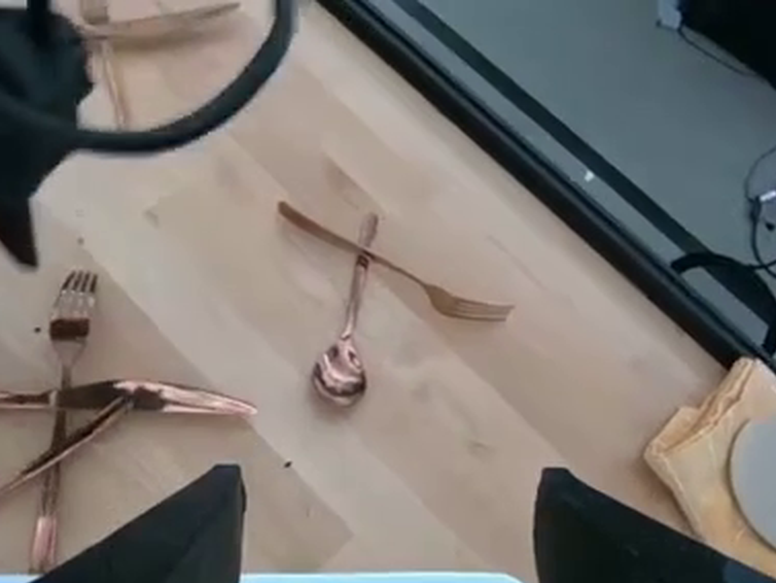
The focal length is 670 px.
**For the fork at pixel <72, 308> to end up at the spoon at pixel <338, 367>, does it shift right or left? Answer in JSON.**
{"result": "right"}

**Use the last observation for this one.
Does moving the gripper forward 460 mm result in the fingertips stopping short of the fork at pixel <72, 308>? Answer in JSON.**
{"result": false}

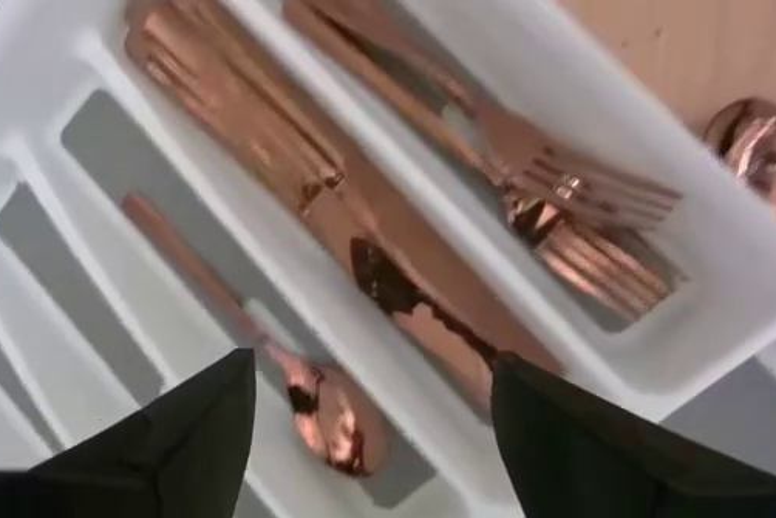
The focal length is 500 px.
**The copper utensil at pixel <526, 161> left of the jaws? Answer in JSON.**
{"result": false}

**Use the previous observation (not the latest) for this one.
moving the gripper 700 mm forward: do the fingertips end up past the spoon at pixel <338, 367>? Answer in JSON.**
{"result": true}

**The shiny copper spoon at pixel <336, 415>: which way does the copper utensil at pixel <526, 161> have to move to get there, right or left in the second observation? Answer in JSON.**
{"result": "left"}

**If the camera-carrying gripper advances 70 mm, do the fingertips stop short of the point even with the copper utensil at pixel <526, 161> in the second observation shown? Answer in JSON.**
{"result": true}

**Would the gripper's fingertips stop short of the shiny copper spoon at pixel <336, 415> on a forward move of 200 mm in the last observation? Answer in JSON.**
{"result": false}

